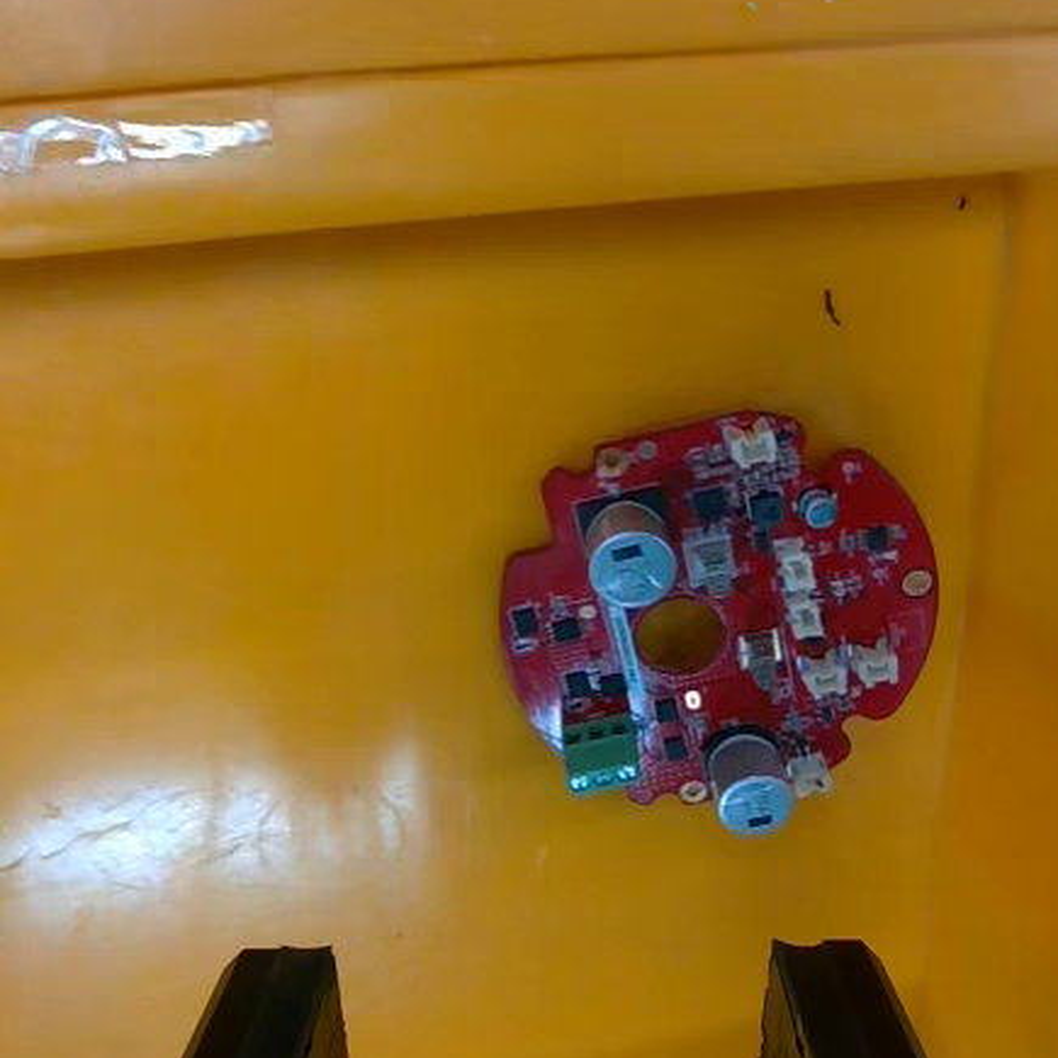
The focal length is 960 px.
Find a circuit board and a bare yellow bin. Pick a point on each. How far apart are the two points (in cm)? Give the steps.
Circuit board: pixel (808, 604), depth ≈ 19.1 cm
Bare yellow bin: pixel (314, 193), depth ≈ 10.3 cm
Difference across the image ≈ 9.2 cm
Depth difference = 19.1 − 10.3 = 8.8 cm
Distance = √(difference across the image² + depth difference²) = √(9.2² + 8.8²) = 12.7 cm
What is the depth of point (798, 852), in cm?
24.2
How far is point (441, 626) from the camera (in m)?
0.199
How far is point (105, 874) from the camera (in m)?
0.210
